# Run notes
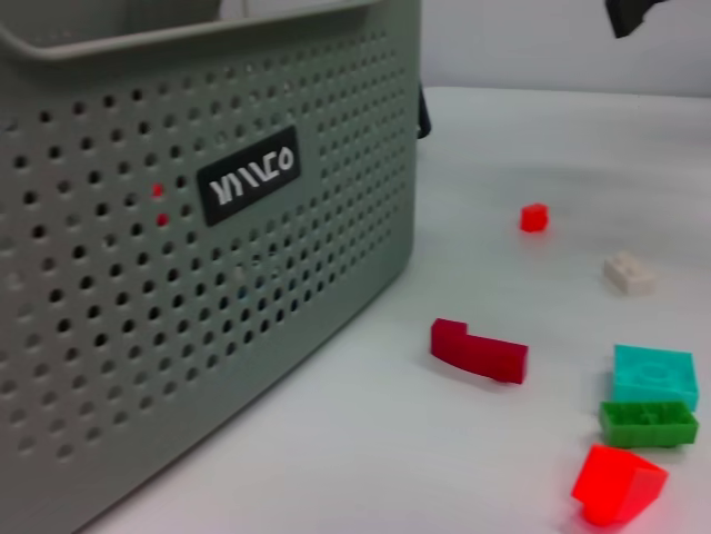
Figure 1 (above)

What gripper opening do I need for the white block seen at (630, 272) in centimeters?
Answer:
2.0cm wide.
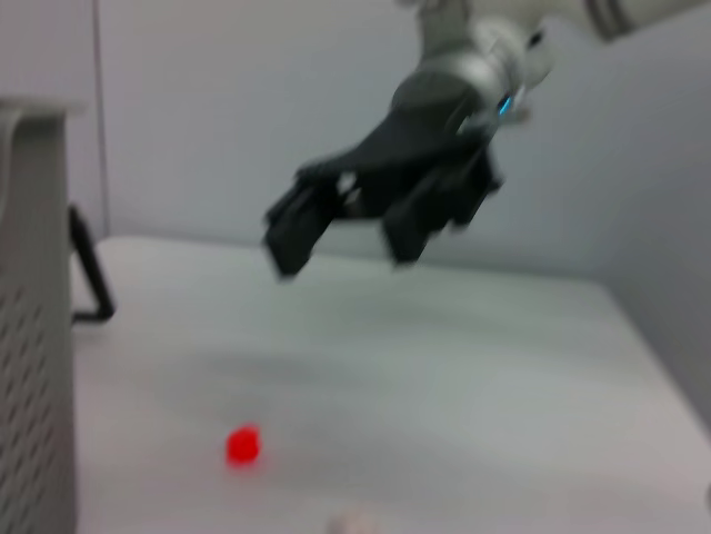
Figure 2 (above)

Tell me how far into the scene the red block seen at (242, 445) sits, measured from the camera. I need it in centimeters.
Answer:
37.1cm, roughly.
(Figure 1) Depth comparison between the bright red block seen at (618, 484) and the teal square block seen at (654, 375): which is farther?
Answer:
My answer is the teal square block.
